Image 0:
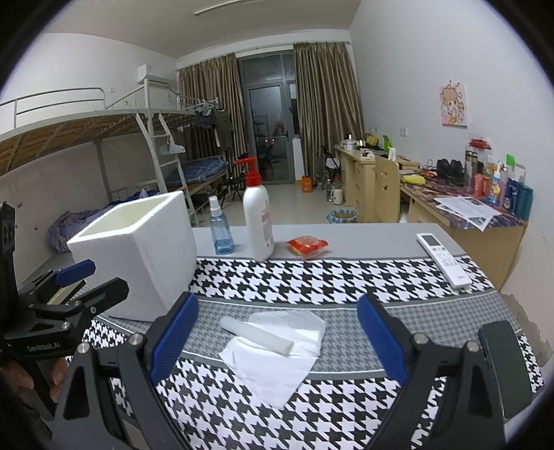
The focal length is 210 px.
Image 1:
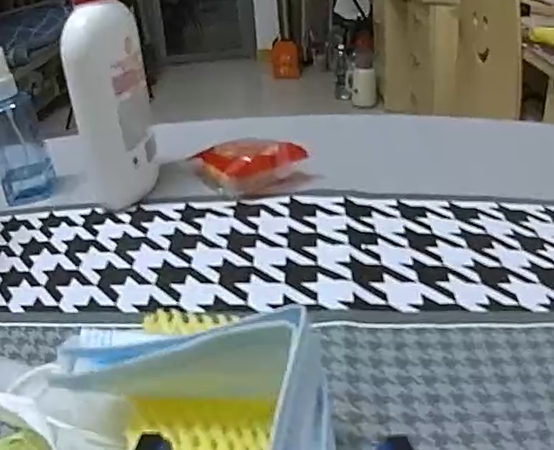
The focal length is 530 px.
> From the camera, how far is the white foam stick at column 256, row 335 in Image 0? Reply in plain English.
From where the picture was taken, the white foam stick at column 256, row 335 in Image 0 is about 24.9 centimeters away.
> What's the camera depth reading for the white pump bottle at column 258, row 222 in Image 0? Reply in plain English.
From the lens, the white pump bottle at column 258, row 222 in Image 0 is about 38.2 centimeters away.
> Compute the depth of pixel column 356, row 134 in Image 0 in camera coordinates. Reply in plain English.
The distance from the camera to pixel column 356, row 134 in Image 0 is 318.7 centimeters.
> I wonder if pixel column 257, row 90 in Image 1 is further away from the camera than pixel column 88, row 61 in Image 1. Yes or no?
yes
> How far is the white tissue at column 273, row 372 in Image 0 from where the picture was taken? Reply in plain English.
The white tissue at column 273, row 372 in Image 0 has a depth from the camera of 20.5 centimeters.
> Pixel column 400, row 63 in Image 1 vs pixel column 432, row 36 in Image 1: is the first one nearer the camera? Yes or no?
no
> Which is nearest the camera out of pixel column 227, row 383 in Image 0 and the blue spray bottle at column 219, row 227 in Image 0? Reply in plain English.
Depth-wise, of pixel column 227, row 383 in Image 0 and the blue spray bottle at column 219, row 227 in Image 0, the nearer is pixel column 227, row 383 in Image 0.
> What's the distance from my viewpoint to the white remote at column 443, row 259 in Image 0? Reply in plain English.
The picture puts the white remote at column 443, row 259 in Image 0 at a depth of 31.2 centimeters.
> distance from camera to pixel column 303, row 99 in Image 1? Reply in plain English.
The depth at pixel column 303, row 99 in Image 1 is 290.3 centimeters.
